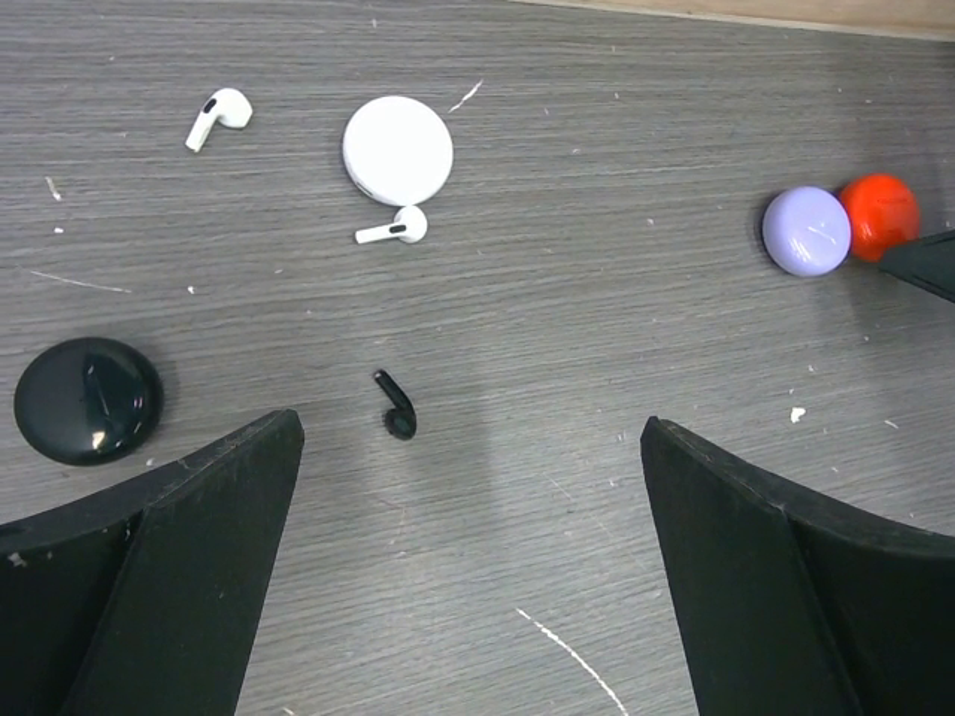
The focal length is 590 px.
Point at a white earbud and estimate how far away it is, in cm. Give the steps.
Location: (227, 108)
Edge pixels: (191, 129), (248, 100)
Size in the image = √((248 - 191)² + (129 - 100)²) = 64 px
True size ≈ 2.7 cm
Depth = focal length × true size / size in the image = 590 × 2.7 / 64 = 24.9 cm
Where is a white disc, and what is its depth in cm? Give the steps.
Location: (396, 145)
Edge pixels: (358, 111), (438, 190)
Size in the image = √((438 - 358)² + (190 - 111)²) = 112 px
True size ≈ 4.8 cm
Depth = focal length × true size / size in the image = 590 × 4.8 / 112 = 25.3 cm
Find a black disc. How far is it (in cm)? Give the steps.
Location: (87, 403)
Edge pixels: (89, 337), (89, 464)
Size in the image = 464 - 337 = 127 px
True size ≈ 4.7 cm
Depth = focal length × true size / size in the image = 590 × 4.7 / 127 = 21.8 cm
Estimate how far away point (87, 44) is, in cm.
24.7
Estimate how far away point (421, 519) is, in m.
0.258
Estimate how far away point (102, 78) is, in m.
0.247
